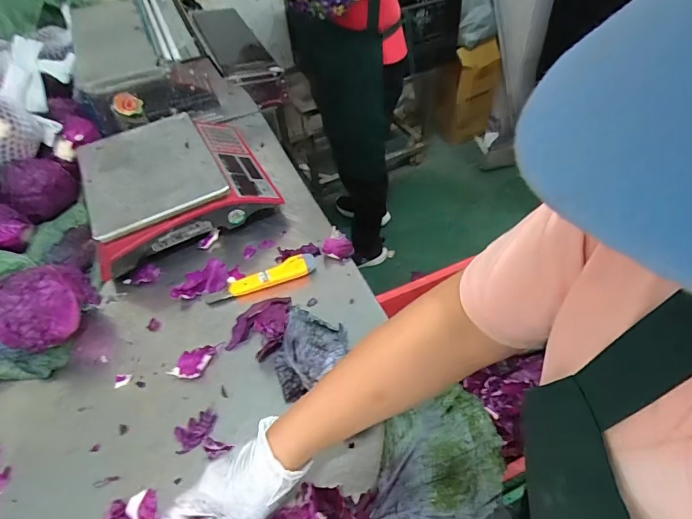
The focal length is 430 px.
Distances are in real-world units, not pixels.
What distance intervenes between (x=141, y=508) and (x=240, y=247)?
0.416 m

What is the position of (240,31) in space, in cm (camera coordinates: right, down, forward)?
(-27.1, -58.3, 111.2)

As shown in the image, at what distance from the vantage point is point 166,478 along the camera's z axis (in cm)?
51.9

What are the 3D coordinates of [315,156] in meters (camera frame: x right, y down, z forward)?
(-0.131, -0.438, 1.846)

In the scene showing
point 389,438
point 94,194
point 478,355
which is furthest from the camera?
point 94,194

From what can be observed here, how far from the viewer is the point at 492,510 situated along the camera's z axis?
466 millimetres

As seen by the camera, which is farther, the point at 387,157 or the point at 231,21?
the point at 387,157

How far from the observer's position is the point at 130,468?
53.0 centimetres

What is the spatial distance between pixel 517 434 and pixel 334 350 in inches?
19.51

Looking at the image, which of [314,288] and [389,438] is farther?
[314,288]

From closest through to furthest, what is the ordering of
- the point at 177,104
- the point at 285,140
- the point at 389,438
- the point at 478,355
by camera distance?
the point at 478,355 < the point at 389,438 < the point at 177,104 < the point at 285,140

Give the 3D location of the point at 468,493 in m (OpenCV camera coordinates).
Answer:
(0.137, 0.261, 0.484)

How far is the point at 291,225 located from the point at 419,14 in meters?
1.126

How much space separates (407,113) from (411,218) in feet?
1.987

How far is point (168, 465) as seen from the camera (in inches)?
20.80

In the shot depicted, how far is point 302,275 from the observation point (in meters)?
0.682

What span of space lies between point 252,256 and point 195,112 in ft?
1.288

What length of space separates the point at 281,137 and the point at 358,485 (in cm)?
147.9

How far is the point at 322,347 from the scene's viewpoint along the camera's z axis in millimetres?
572

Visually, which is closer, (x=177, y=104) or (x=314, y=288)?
(x=314, y=288)

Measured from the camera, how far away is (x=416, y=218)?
1841 millimetres

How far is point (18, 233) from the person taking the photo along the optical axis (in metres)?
0.739

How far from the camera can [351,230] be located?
74.86 inches
